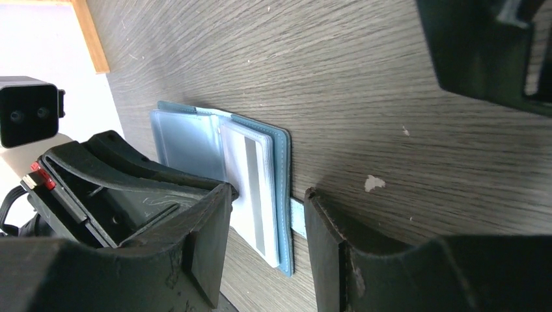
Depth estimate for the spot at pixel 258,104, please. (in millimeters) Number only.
167
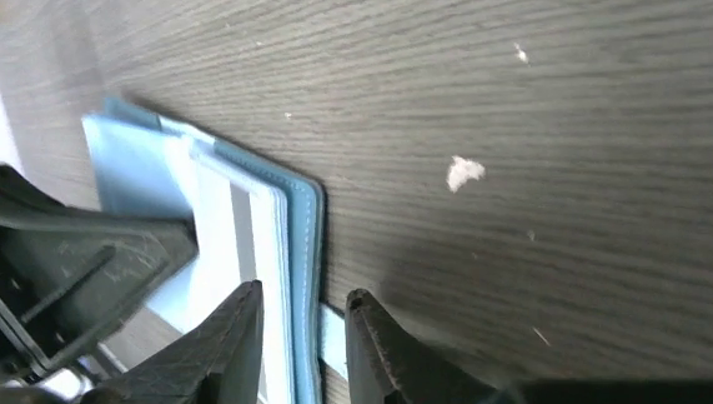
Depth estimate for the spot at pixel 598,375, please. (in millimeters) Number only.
105
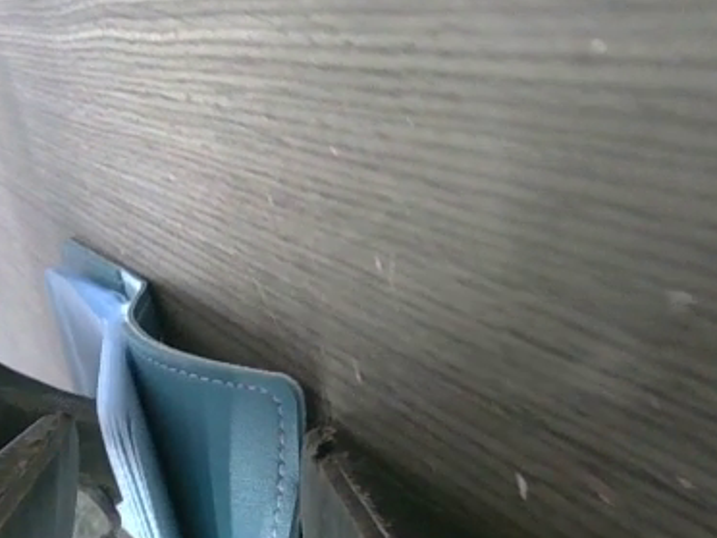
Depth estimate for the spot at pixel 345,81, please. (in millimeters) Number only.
112
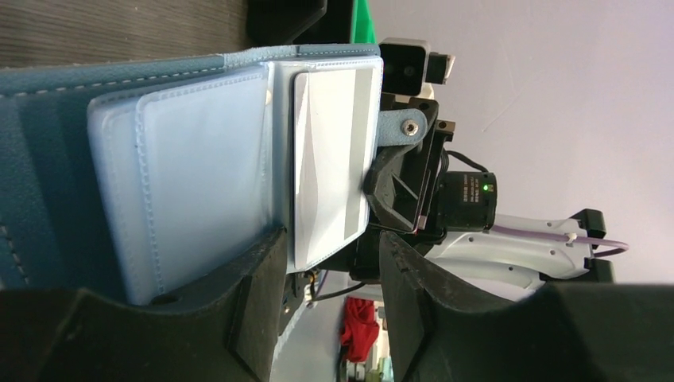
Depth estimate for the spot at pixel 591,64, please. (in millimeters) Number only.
655
